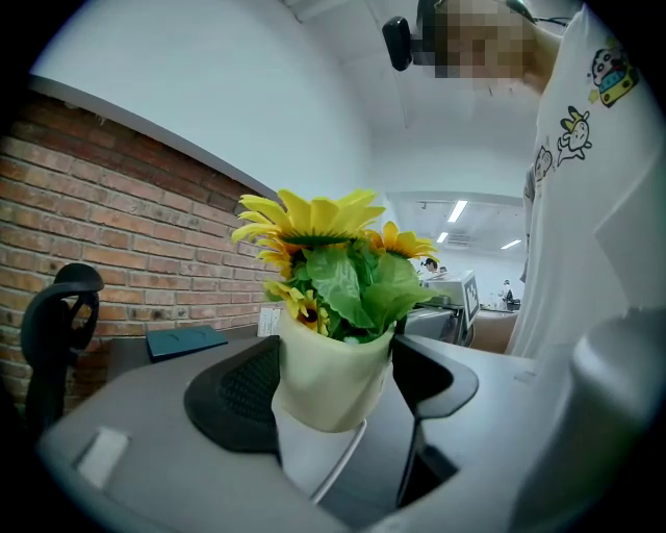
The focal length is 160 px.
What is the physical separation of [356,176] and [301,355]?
1.63 m

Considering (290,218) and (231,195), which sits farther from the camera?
(231,195)

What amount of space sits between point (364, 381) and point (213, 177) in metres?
0.78

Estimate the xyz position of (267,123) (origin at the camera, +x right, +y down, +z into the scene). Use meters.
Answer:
(-0.293, -0.620, 0.521)

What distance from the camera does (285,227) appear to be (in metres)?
0.10

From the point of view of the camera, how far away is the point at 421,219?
3.88 meters

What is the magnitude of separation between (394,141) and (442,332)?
2349 mm

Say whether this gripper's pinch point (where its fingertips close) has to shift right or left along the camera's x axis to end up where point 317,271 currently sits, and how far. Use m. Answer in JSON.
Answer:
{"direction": "left", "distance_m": 0.019}

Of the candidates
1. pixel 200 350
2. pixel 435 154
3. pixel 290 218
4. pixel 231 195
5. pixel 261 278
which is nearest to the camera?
pixel 290 218

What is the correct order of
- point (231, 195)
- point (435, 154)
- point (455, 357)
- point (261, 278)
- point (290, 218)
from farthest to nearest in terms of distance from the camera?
point (435, 154) > point (261, 278) > point (231, 195) > point (290, 218) > point (455, 357)

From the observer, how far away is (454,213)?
308.0cm

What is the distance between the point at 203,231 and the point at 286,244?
639mm

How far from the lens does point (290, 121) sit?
62.5cm

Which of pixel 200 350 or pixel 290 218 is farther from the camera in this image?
pixel 200 350

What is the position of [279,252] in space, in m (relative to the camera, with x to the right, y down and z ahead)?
(-0.038, -0.008, 0.104)

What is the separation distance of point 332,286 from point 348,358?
4.5 cm

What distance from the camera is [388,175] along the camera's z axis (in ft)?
5.41

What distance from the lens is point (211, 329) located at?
45.7 centimetres

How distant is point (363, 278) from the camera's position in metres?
0.11

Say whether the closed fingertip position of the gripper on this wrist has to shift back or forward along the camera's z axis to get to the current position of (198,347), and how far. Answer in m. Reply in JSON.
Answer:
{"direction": "forward", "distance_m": 0.225}

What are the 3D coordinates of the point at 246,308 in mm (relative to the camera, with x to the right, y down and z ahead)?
(-445, 224, 712)

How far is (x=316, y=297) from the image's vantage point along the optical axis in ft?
0.32

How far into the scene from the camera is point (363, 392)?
0.10 metres

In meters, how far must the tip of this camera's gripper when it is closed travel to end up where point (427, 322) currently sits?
0.07

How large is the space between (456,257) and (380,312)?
20.112 feet

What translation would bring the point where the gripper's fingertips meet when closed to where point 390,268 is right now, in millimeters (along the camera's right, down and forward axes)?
(33, -51, 2)

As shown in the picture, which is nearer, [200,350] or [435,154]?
[200,350]
